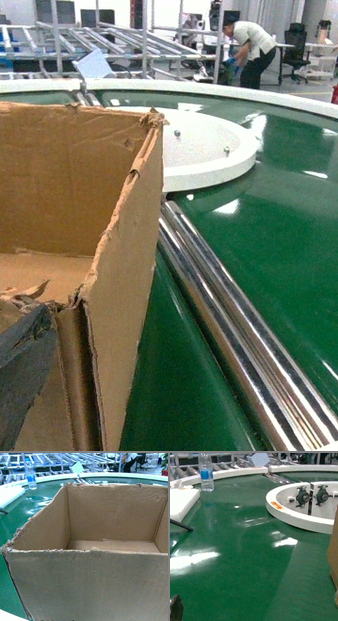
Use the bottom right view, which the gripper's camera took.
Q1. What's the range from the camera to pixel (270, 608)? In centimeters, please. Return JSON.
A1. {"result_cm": 41.3}

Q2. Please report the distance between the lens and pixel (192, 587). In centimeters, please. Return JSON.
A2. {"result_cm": 47.6}

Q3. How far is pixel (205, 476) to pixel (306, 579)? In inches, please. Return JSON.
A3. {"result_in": 31.5}

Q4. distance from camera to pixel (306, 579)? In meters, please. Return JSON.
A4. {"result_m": 0.491}

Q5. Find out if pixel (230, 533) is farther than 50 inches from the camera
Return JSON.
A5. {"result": false}

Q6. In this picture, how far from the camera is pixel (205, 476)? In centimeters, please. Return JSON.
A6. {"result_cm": 110.7}

